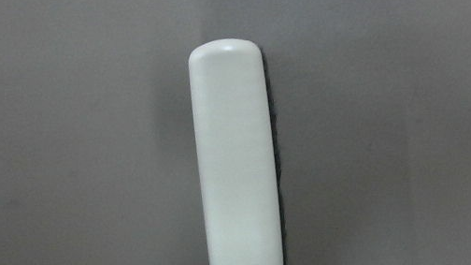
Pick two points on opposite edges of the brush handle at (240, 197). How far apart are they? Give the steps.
True size: about 3.9 cm
Edges: (203, 201), (276, 194)
Size in pixels = sqrt((276 - 203)^2 + (201 - 194)^2) = 73 px
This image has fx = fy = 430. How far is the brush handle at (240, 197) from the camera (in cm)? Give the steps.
Distance = focal length * true size / size in pixels = 430 * 3.9 / 73 = 23.0 cm
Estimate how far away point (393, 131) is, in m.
0.269
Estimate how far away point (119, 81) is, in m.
0.285
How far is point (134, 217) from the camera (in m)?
0.286
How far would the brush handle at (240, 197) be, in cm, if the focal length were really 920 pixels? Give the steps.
Distance = focal length * true size / size in pixels = 920 * 3.9 / 73 = 49.2 cm
